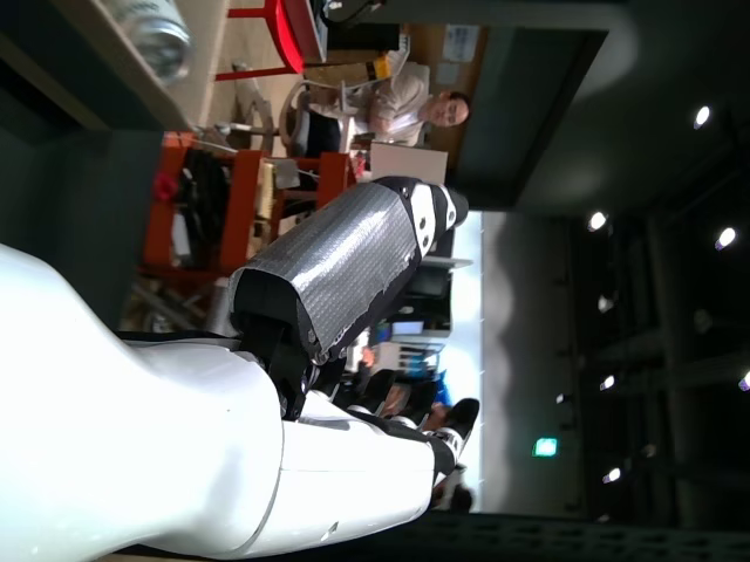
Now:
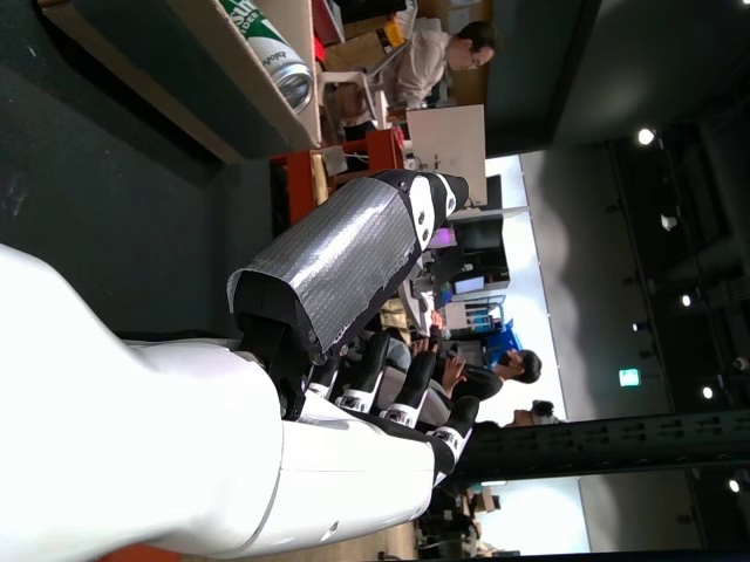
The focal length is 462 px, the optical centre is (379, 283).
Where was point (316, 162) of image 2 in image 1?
[266, 171]
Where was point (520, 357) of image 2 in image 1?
[444, 412]
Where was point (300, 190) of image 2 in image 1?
[244, 197]
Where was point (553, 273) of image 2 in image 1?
[494, 332]
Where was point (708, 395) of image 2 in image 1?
[616, 476]
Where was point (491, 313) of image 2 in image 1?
[427, 359]
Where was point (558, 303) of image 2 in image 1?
[493, 362]
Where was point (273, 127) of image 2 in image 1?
[135, 92]
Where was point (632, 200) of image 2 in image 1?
[577, 277]
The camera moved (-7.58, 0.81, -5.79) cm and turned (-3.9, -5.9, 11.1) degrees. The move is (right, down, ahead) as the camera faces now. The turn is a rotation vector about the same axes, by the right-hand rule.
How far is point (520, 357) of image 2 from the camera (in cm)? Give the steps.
Match in image 1: (444, 412)
Lens distortion: small
Corrected for the turn = (444, 412) rotated by (3.9, 5.9, -11.1) degrees = (513, 362)
Parallax in x = 513 - 520 = -7 px, too small to triangulate
Depth by eye: about 274.1 cm
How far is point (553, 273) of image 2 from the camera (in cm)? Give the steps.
Match in image 1: (494, 332)
Lens distortion: small
Corrected for the turn = (494, 332) rotated by (3.9, 5.9, -11.1) degrees = (550, 273)
Parallax in x = 550 - 553 = -3 px, too small to triangulate
Depth by eye: about 547.4 cm
